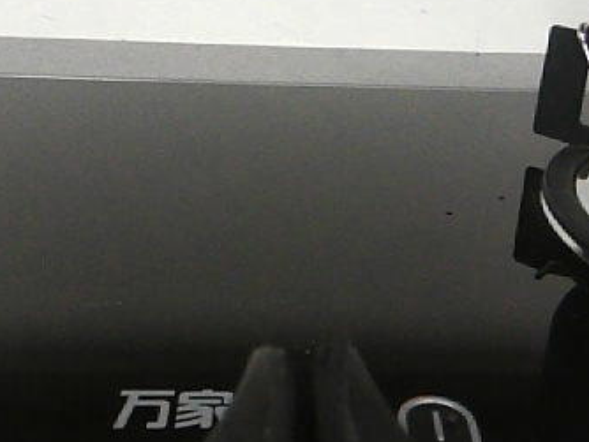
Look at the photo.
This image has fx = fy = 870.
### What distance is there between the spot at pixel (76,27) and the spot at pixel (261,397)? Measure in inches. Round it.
20

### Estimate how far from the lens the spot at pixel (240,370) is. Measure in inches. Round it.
10

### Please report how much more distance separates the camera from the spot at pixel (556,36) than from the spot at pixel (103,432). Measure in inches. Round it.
5

